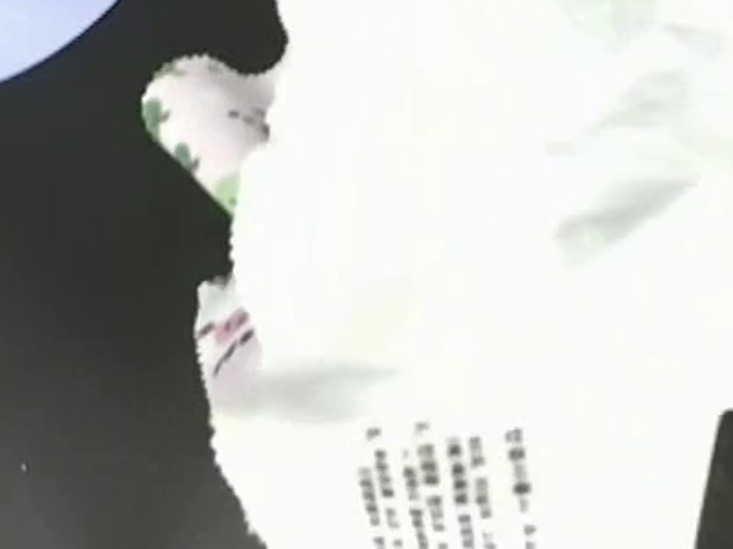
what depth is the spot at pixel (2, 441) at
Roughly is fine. The depth is 0.52 m.
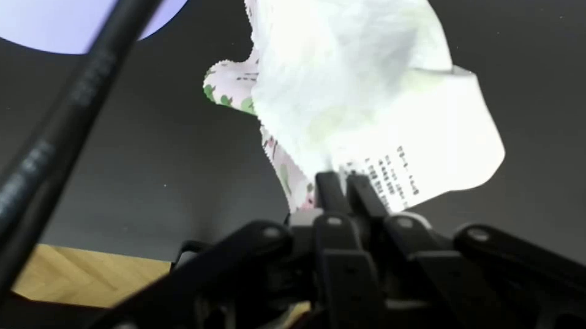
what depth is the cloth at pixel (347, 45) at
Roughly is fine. The depth is 0.18 m.
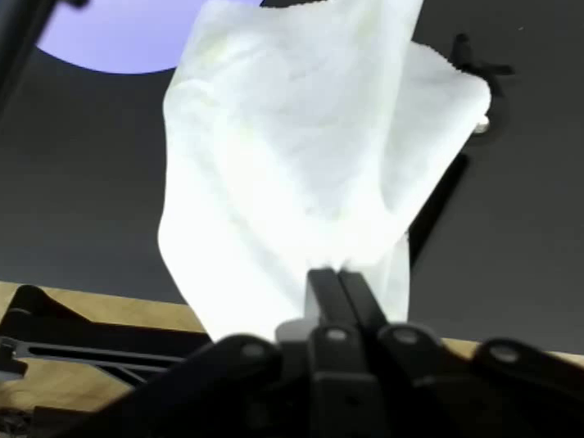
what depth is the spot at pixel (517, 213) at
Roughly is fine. The depth is 0.58 m.
